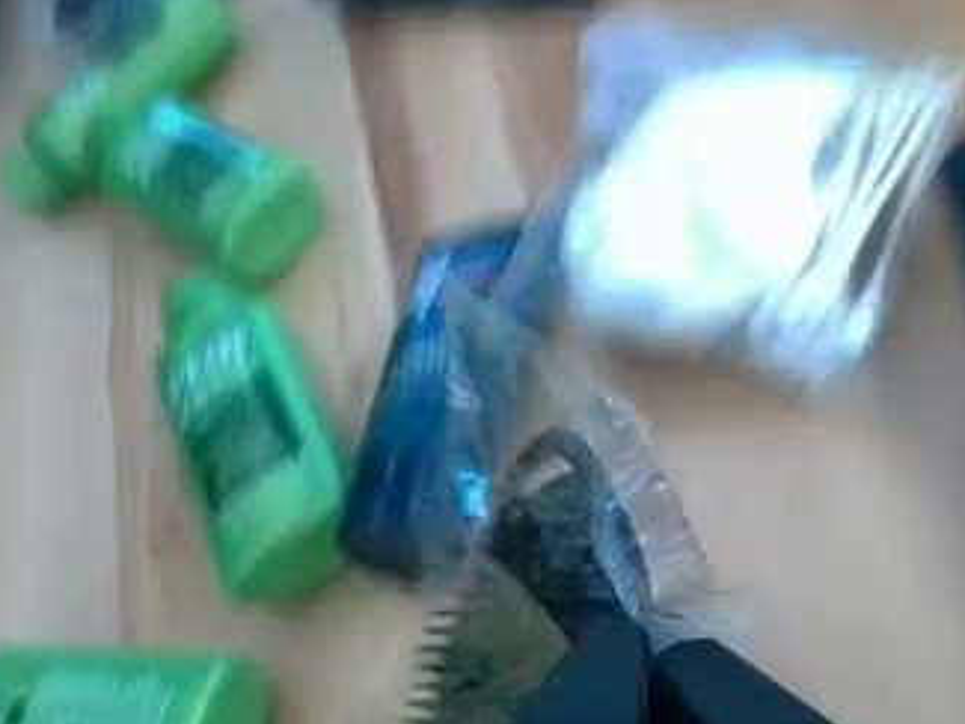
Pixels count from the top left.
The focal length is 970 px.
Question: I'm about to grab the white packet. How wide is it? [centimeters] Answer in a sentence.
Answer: I'd put it at 6.9 cm.

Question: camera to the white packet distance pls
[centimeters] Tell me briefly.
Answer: Estimated at 19.9 cm.

